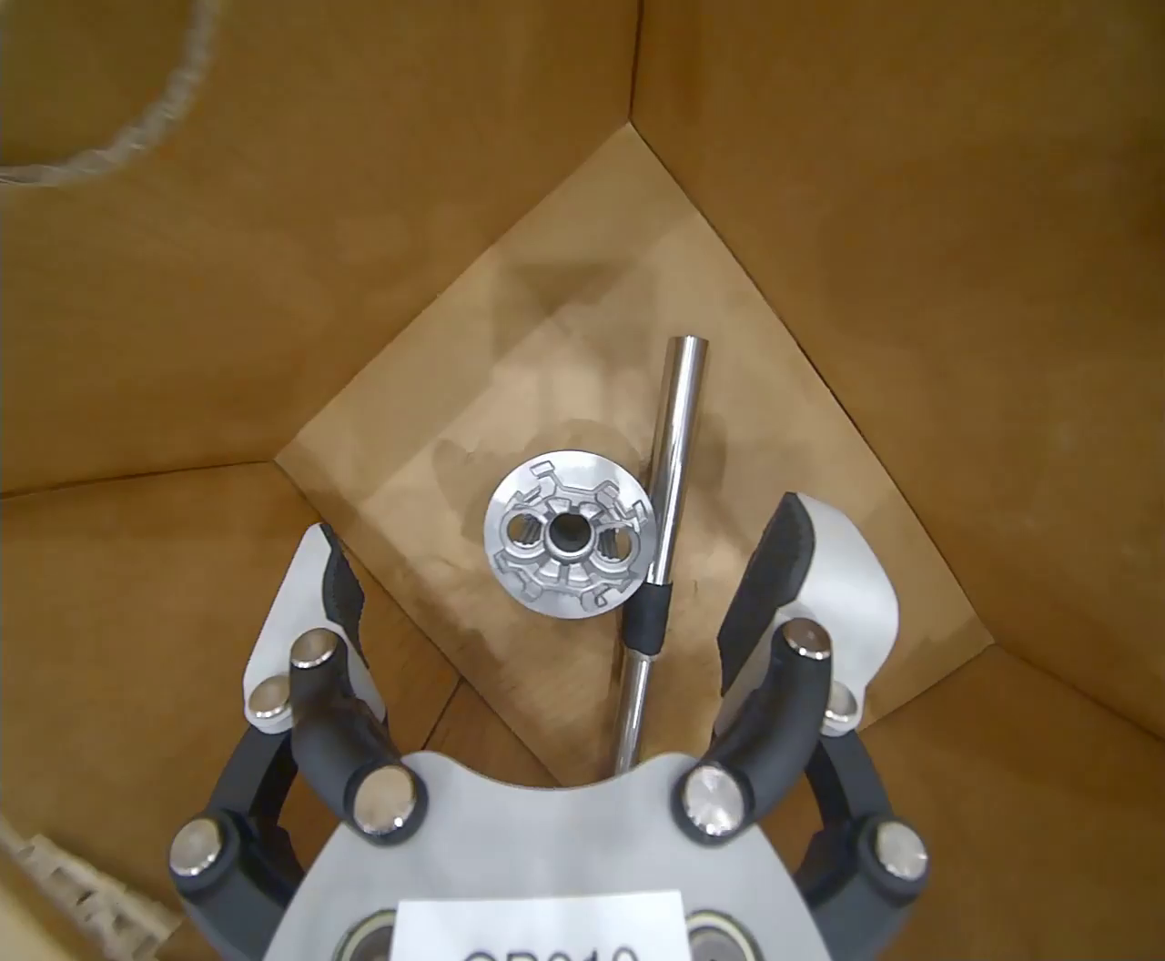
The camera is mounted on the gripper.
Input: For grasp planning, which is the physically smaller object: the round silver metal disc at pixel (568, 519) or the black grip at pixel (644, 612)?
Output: the black grip
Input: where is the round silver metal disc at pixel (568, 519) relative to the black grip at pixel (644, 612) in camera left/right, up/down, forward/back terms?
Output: 3.3 cm left, then 4.3 cm up, then 2.9 cm back
